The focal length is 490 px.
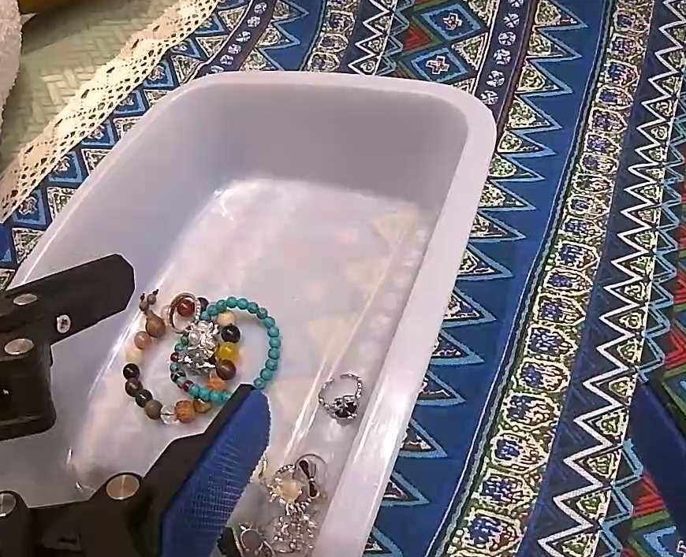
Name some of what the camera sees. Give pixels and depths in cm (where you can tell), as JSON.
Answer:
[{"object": "blue patterned cloth", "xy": [684, 122], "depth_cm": 24.8}, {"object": "white plastic tray", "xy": [369, 105], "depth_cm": 24.7}, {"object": "brown mixed-bead bracelet", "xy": [136, 385]}, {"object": "turquoise bead bracelet", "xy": [270, 339]}]

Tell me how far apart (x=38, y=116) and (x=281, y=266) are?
0.230 metres

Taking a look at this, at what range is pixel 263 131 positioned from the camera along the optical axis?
0.954 feet

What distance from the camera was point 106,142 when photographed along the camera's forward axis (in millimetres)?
306

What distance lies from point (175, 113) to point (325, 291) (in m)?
0.149

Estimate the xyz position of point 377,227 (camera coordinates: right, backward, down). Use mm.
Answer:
(19, -276, -29)

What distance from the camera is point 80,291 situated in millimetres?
133

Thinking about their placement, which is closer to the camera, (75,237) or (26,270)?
(26,270)

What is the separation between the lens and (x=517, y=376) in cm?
20.7

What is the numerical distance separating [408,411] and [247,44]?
1.097ft

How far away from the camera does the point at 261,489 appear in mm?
203

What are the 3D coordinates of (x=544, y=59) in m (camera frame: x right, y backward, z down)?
(0.129, -0.280, -0.147)

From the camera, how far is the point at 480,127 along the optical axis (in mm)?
207

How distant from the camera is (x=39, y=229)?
0.873ft

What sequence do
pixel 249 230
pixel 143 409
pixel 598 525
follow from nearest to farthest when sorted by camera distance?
pixel 598 525 < pixel 143 409 < pixel 249 230

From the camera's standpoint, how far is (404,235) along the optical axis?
10.55 inches

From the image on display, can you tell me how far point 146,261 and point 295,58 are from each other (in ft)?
0.628

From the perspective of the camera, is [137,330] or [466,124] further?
[137,330]
